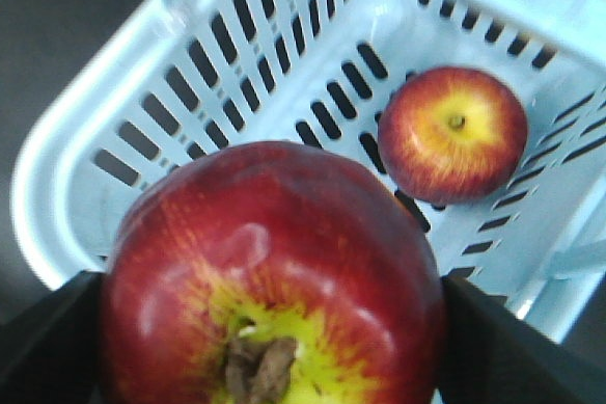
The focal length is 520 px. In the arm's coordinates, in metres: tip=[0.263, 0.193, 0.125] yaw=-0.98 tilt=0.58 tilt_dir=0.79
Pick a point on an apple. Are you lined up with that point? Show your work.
Apple: pixel (272, 303)
Going straight down, the gripper lands at: (277, 311)
Error right in the image ≈ 0.002 m
Error up in the image ≈ 0.002 m
Image right, in the arm's axes = (cos(yaw), sin(yaw)) = (cos(-0.98), sin(-0.98)) = (0.557, -0.830)
Image up, in the arm's axes = (-sin(yaw), cos(yaw)) = (0.830, 0.557)
Move = error right × image right + error up × image up = 0.002 × (0.557, -0.830) + 0.002 × (0.830, 0.557) = (0.003, -0.001) m
New position = tip + move = (0.263, 0.193) + (0.003, -0.001) = (0.266, 0.192) m
Distance to move = √(0.003² + (-0.001)²) = 0.003 m
Lined up (within 0.02 m)? 0.003 < 0.02, so yes
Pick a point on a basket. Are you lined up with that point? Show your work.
Basket: pixel (284, 44)
Going straight down, the gripper lands at: (277, 311)
Error right in the image ≈ -0.015 m
Error up in the image ≈ 0.151 m
Image right, in the arm's axes = (cos(yaw), sin(yaw)) = (cos(-0.98), sin(-0.98)) = (0.557, -0.830)
Image up, in the arm's axes = (-sin(yaw), cos(yaw)) = (0.830, 0.557)
Move = error right × image right + error up × image up = -0.015 × (0.557, -0.830) + 0.151 × (0.830, 0.557) = (0.117, 0.097) m
New position = tip + move = (0.263, 0.193) + (0.117, 0.097) = (0.380, 0.290) m
Distance to move = √(0.117² + 0.097²) = 0.152 m
Lined up (within 0.02 m)? 0.152 ≥ 0.02, so no
